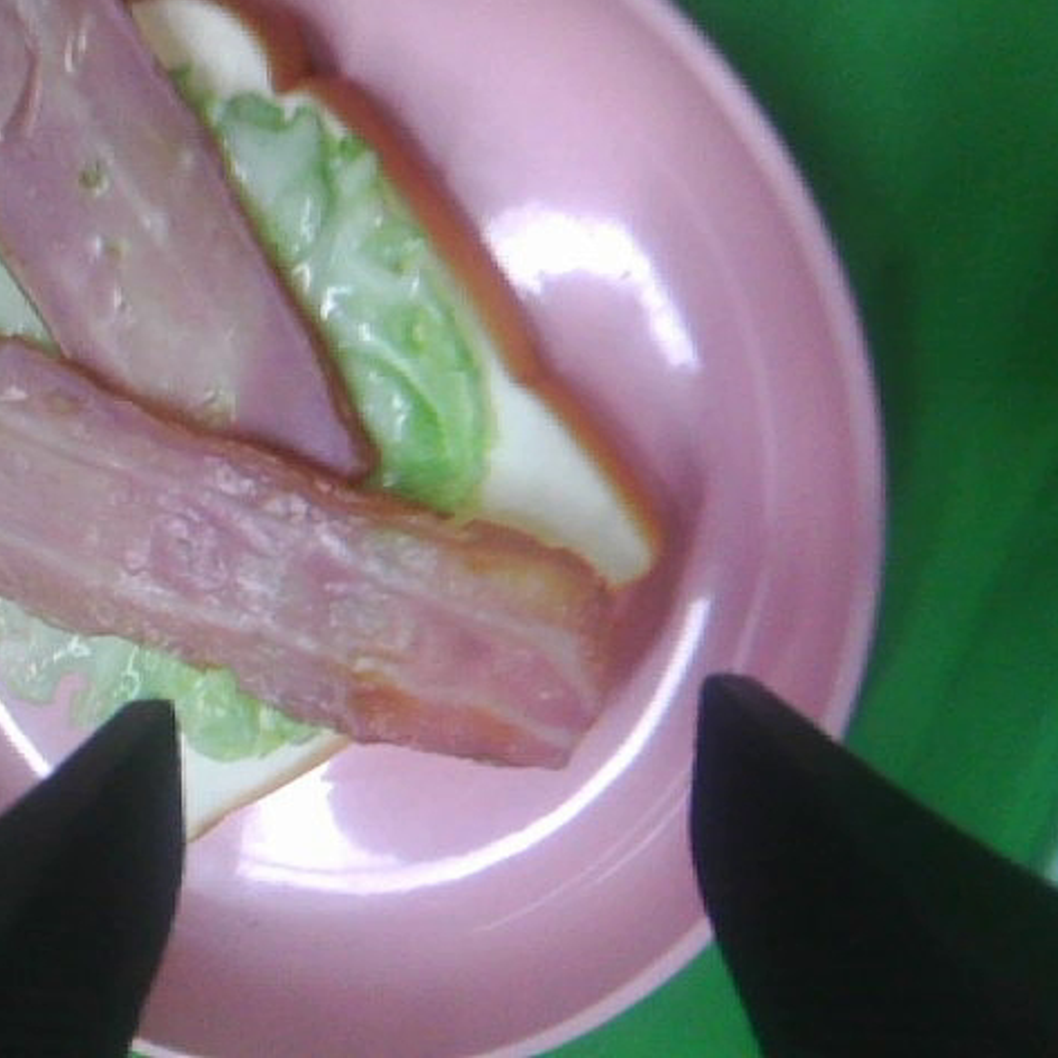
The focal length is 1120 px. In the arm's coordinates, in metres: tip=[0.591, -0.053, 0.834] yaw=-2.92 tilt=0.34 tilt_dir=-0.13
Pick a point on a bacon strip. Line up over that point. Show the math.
Bacon strip: at (382, 619)
Spot straight below the gripper: (537, 578)
Offset right in the picture ≈ -0.027 m
Offset up in the picture ≈ -0.011 m
Picture right, in the arm's axes = (cos(yaw), sin(yaw)) = (cos(-2.92), sin(-2.92)) = (-0.976, -0.220)
Picture up, in the arm's axes = (-sin(yaw), cos(yaw)) = (0.220, -0.976)
Move = offset right × picture right + offset up × picture up = -0.027 × (-0.976, -0.220) + (-0.011) × (0.220, -0.976) = (0.024, 0.017) m
New position = tip + move = (0.591, -0.053) + (0.024, 0.017) = (0.615, -0.036) m
Distance to move = √(0.024² + 0.017²) = 0.029 m
Lined up before the move (within 0.02 m)? 0.029 ≥ 0.02, so no
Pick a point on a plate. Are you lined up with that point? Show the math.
Plate: at (406, 902)
Spot straight below the gripper: (537, 578)
Offset right in the picture ≈ -0.025 m
Offset up in the picture ≈ -0.072 m
Picture right, in the arm's axes = (cos(yaw), sin(yaw)) = (cos(-2.92), sin(-2.92)) = (-0.976, -0.220)
Picture up, in the arm's axes = (-sin(yaw), cos(yaw)) = (0.220, -0.976)
Move = offset right × picture right + offset up × picture up = -0.025 × (-0.976, -0.220) + (-0.072) × (0.220, -0.976) = (0.009, 0.076) m
New position = tip + move = (0.591, -0.053) + (0.009, 0.076) = (0.600, 0.023) m
Distance to move = √(0.009² + 0.076²) = 0.077 m
Lined up (within 0.02 m)? 0.077 ≥ 0.02, so no
